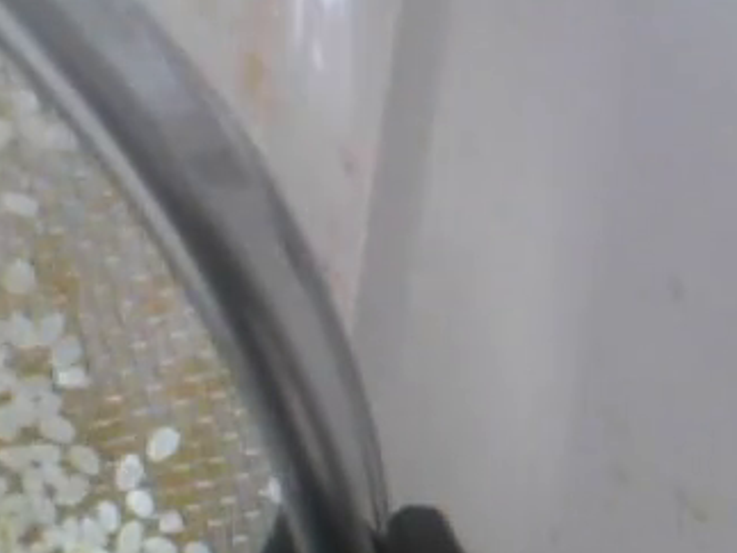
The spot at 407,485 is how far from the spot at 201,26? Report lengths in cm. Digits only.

8.0

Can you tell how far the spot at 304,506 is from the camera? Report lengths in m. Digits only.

0.094

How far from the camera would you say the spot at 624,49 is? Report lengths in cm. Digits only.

16.3

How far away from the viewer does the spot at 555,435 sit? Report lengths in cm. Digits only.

18.0

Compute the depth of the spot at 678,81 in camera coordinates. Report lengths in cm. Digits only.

16.3

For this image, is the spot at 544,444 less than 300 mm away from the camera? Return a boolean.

True

